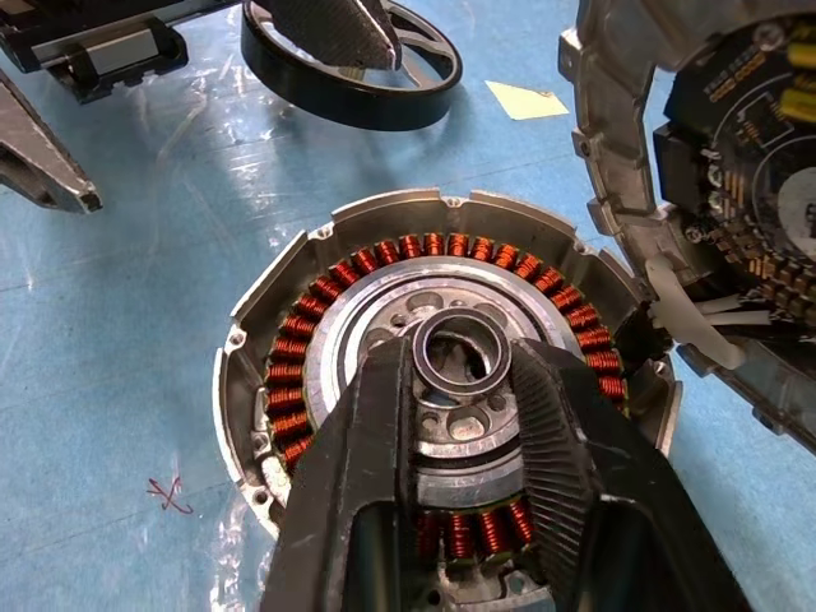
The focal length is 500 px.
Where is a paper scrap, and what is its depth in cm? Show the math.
Pixel: (528, 100)
Edge pixels: (496, 99), (567, 112)
Span in the image = sqrt((567 - 496)^2 + (112 - 99)^2) = 72 px
Actual span ≈ 3.0 cm
Distance = focal length * actual span / span in the image = 500 * 3.0 / 72 = 20.8 cm
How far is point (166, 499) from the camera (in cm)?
11.4
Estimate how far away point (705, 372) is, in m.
0.10
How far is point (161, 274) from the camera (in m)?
0.15
